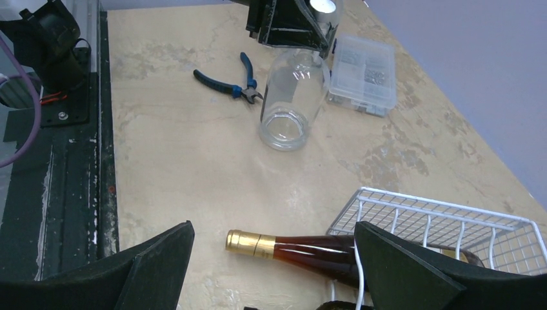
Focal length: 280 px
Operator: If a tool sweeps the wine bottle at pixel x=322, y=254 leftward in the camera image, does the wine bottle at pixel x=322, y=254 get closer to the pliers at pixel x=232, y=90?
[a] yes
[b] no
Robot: [a]
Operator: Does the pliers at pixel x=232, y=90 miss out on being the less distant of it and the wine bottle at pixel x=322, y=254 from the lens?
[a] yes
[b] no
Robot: [a]
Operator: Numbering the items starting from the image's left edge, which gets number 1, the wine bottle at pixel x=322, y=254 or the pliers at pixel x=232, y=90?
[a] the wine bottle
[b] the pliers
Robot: [b]
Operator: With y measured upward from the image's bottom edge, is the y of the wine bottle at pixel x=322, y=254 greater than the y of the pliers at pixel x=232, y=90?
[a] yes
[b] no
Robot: [b]
